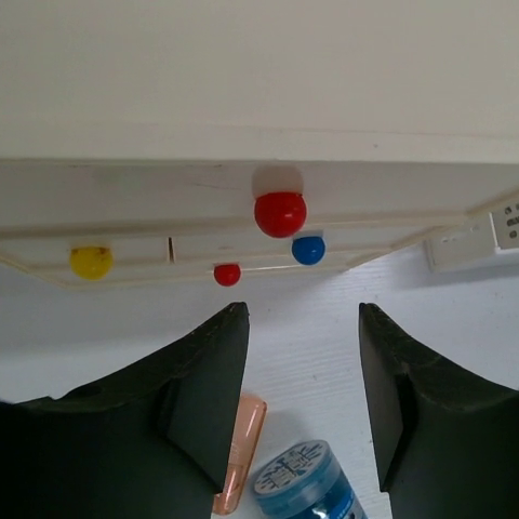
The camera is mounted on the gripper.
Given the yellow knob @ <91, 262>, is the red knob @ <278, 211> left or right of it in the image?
right
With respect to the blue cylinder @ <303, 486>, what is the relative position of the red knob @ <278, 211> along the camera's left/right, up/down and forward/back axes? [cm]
0.5 left / 16.2 up / 12.5 back
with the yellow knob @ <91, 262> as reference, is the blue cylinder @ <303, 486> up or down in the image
down
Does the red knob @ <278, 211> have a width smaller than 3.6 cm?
Yep.
